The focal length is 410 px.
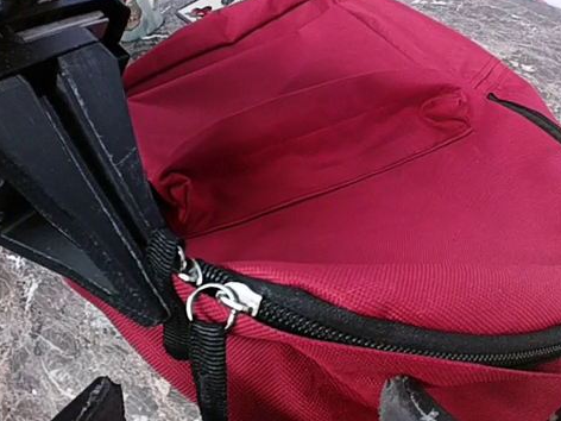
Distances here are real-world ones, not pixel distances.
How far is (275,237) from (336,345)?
0.158 metres

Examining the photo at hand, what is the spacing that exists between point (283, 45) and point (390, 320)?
13.19 inches

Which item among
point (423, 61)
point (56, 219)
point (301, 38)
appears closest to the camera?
point (56, 219)

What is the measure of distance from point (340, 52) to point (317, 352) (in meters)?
0.317

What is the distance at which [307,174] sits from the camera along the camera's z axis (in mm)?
271

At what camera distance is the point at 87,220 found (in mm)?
95

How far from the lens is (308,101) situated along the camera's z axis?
0.894ft

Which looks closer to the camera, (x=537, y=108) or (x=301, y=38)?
(x=537, y=108)

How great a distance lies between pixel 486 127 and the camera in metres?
0.267

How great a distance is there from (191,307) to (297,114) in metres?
0.203

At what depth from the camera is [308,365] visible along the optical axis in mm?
104

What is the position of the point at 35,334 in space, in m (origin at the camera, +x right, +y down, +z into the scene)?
(-0.188, 0.099, 0.265)

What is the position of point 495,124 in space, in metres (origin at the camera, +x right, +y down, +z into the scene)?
(0.158, -0.061, 0.267)

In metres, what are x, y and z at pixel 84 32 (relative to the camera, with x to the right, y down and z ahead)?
(-0.059, -0.054, 0.106)

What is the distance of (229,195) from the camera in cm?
26.9

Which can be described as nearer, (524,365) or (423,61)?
(524,365)

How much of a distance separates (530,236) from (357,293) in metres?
0.165

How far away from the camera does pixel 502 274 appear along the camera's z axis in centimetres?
10.0

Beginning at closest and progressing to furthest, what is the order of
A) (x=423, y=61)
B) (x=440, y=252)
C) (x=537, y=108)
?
(x=440, y=252), (x=537, y=108), (x=423, y=61)

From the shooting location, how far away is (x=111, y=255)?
9.8 cm

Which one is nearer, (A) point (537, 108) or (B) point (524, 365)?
(B) point (524, 365)

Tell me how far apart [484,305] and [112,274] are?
0.098 metres

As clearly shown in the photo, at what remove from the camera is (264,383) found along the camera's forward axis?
10.5 centimetres
